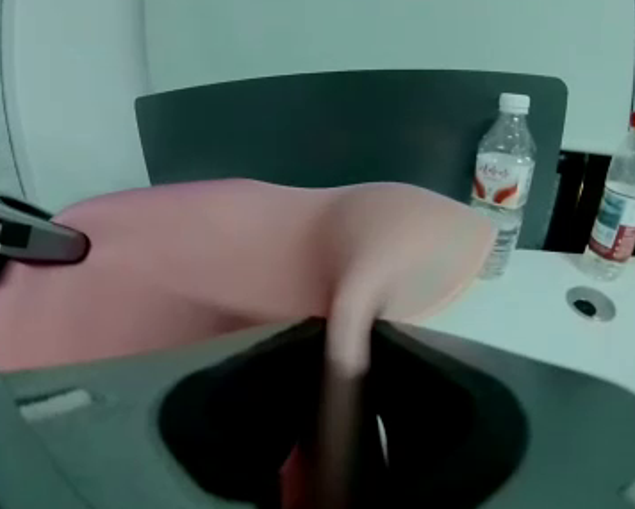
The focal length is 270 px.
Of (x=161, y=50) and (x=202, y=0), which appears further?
(x=161, y=50)

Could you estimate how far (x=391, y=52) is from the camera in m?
0.40

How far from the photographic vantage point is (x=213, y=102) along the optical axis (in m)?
0.41

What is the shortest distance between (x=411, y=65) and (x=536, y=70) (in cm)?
24.3

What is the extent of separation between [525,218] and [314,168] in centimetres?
32.0

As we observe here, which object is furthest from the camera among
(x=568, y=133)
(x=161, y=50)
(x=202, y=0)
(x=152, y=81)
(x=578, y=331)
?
(x=152, y=81)

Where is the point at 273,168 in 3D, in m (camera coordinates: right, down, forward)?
(-0.075, -0.140, 0.431)

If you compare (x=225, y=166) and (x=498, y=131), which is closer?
(x=498, y=131)

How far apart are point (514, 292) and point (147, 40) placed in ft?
3.56

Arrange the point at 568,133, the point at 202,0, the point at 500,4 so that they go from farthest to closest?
the point at 202,0, the point at 568,133, the point at 500,4

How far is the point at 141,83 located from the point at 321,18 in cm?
65.1

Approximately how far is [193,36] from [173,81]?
0.15m

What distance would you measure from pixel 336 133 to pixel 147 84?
2.568 feet

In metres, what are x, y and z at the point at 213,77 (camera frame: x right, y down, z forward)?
(-0.285, -0.437, 0.579)

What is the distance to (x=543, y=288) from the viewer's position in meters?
0.28

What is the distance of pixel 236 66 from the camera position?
54.0 centimetres

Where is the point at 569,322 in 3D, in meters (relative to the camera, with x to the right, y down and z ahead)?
(0.271, 0.093, 0.230)

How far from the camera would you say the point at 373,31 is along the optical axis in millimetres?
392

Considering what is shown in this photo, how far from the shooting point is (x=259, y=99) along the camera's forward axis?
0.37m

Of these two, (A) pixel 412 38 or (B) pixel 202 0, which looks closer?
(A) pixel 412 38

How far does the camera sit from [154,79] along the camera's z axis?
65.7cm

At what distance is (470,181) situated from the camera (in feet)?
1.02

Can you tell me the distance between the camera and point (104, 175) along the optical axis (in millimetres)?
696
